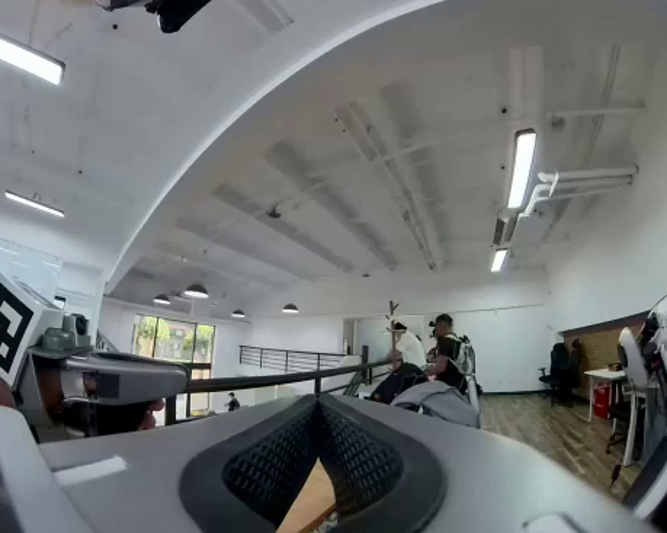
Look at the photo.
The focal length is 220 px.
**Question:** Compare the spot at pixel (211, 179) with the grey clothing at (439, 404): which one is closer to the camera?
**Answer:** The grey clothing at (439, 404)

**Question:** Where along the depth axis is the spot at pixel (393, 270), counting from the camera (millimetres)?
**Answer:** 6858 mm

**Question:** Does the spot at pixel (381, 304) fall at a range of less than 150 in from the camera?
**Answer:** Nope

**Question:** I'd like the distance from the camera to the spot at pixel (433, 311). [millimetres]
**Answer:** 5843 mm

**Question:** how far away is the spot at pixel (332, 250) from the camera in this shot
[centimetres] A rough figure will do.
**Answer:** 615 cm

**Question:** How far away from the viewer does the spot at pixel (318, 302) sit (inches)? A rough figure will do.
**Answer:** 306 in

